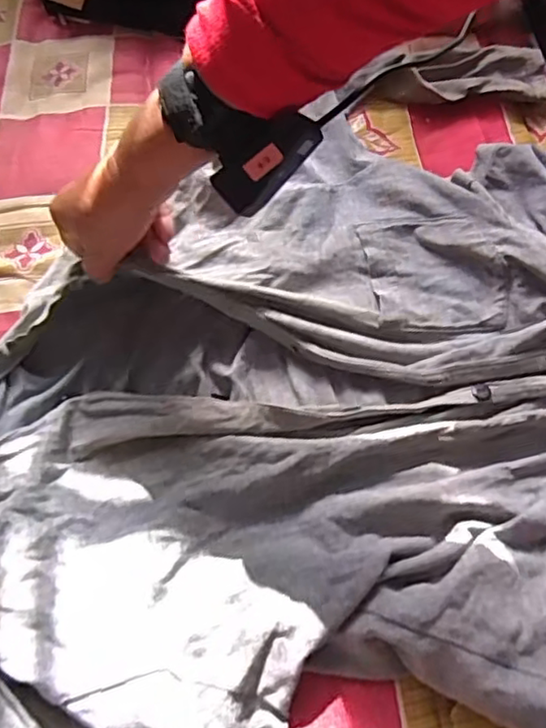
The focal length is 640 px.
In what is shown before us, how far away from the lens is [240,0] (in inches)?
11.64

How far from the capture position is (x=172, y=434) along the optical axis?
0.488m

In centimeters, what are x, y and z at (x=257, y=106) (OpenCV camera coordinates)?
(-0.9, -14.8, 34.3)

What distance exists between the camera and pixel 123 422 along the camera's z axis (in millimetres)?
490

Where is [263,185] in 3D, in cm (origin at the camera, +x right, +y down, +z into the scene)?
(-0.5, -10.9, 37.2)

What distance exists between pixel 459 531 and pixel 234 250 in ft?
0.864

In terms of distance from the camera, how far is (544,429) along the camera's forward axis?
0.474 m

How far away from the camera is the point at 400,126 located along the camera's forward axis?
586 mm

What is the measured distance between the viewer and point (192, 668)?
43.0 centimetres

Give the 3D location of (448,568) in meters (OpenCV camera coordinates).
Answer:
(0.114, 0.118, 0.441)

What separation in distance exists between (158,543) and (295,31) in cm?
32.4

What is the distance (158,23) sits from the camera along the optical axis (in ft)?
2.050

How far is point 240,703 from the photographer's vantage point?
431 millimetres

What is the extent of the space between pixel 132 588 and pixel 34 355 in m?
0.176

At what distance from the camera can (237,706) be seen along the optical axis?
16.93 inches

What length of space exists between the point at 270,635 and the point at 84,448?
173 millimetres

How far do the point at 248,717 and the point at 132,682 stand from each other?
0.225 ft

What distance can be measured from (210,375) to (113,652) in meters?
0.170
